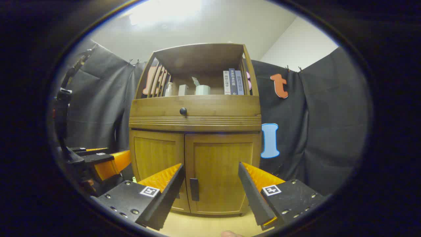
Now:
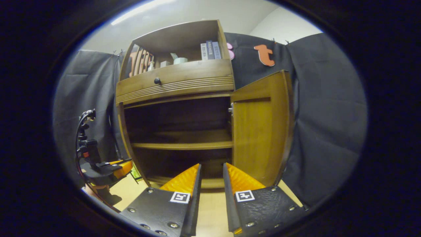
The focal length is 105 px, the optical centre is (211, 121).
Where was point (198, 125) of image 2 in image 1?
hidden
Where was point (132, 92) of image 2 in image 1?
[150, 114]
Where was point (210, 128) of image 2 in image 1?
hidden
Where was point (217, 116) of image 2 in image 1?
hidden
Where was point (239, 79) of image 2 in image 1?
hidden
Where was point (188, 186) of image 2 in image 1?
moved
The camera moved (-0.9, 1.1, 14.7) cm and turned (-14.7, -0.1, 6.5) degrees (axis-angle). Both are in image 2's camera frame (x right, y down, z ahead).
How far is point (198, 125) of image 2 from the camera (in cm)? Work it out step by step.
In image 1: hidden, so can't triangulate
Estimated depth ≈ 72.2 cm
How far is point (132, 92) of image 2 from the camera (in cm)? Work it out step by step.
In image 1: (150, 114)
Lens distortion: too large to triangulate
Estimated depth ≈ 34.3 cm
